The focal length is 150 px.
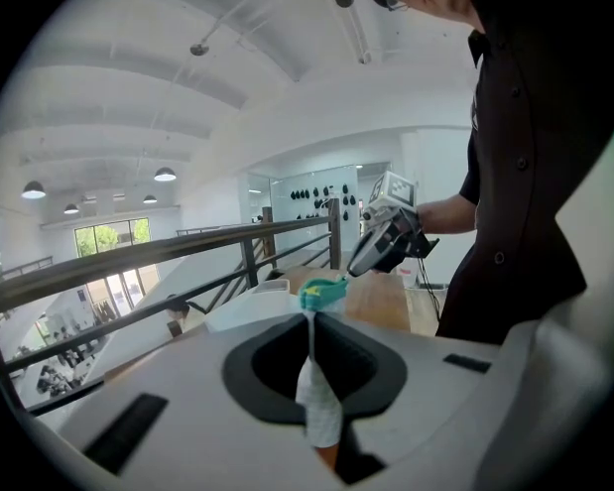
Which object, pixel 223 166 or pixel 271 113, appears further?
pixel 223 166

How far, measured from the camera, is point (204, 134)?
3.022 m

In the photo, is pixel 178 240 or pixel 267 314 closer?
pixel 267 314

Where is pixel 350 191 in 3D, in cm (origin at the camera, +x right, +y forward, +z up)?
(119.3, 382.8, 146.2)

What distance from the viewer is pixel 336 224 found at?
2.205m

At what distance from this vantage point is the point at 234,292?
226.4 cm

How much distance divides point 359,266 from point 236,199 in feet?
12.263

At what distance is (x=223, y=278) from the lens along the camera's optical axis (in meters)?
0.674

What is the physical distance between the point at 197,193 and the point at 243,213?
2.213 meters

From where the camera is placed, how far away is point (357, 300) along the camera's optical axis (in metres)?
0.535

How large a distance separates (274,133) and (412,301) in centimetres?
357.5

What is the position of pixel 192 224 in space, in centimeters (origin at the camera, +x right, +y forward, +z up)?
(-412.1, 459.6, 71.8)

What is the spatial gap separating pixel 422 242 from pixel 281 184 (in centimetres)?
497.3

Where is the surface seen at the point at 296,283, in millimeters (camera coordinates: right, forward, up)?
(-55, 741, -191)

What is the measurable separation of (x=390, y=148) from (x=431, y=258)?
8.939 ft

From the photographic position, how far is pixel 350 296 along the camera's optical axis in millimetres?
569

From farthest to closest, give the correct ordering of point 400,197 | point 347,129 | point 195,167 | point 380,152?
point 195,167
point 380,152
point 347,129
point 400,197

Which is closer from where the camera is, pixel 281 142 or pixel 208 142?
pixel 281 142

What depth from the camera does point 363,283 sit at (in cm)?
65.9

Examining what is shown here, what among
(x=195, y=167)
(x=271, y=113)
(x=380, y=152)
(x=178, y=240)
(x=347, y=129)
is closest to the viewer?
(x=178, y=240)

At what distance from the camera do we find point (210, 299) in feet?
6.557

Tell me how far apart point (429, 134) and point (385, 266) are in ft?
7.648

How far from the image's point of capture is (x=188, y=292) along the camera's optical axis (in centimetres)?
52.4
